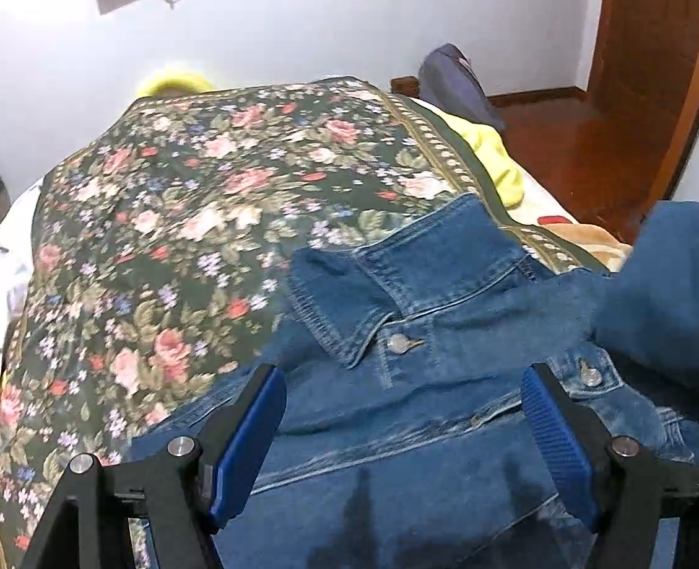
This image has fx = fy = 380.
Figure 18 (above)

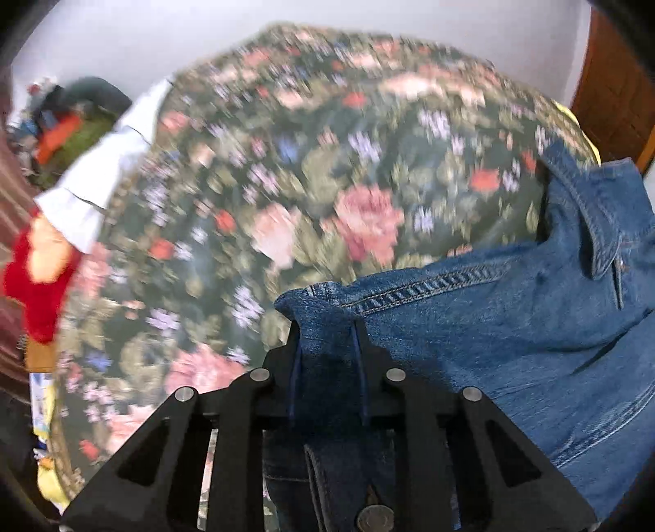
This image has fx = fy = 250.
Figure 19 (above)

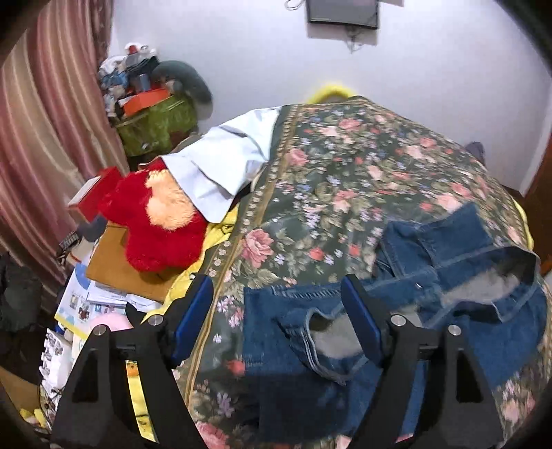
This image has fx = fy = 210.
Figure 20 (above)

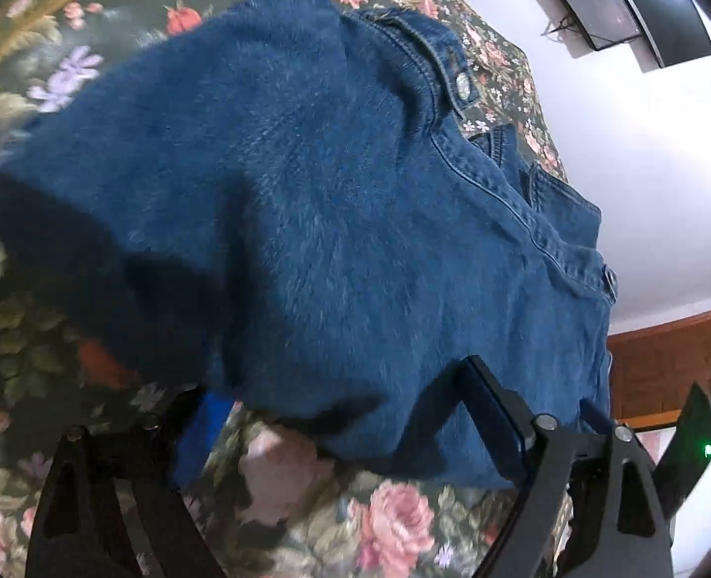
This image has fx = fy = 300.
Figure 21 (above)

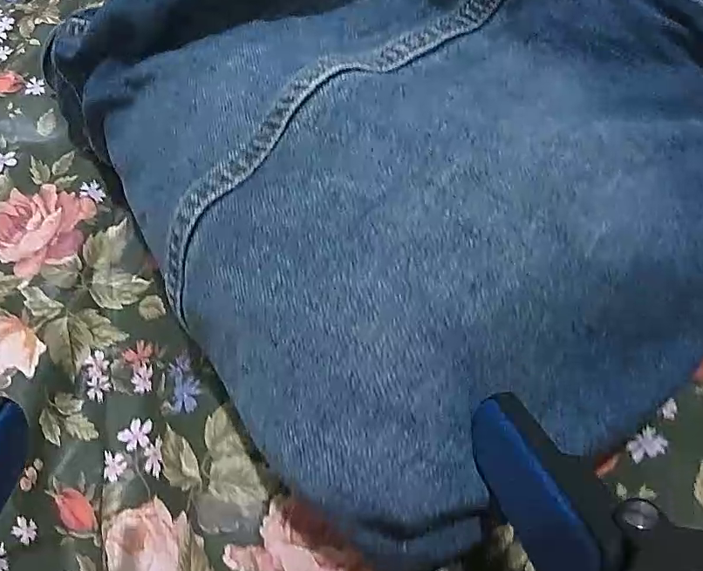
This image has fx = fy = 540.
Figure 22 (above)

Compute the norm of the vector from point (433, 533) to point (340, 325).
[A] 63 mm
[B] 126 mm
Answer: A
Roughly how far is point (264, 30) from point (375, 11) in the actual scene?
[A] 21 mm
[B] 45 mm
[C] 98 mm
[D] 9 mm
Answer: B
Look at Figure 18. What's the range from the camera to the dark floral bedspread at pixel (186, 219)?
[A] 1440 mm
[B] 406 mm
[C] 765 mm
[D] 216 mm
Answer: B
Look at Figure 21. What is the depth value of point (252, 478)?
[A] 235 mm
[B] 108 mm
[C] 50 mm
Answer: B
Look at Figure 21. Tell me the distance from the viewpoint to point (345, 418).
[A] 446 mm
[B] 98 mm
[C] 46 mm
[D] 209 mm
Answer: B
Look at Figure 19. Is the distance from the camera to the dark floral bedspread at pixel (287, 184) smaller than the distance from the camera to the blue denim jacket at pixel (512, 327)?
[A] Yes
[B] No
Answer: B
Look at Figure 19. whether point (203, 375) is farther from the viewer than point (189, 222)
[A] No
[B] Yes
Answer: A
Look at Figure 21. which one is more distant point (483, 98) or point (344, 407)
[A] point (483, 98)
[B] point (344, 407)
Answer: A
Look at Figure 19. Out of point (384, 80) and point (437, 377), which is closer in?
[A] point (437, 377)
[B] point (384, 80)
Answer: A
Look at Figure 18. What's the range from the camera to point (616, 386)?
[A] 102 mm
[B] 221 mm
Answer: B
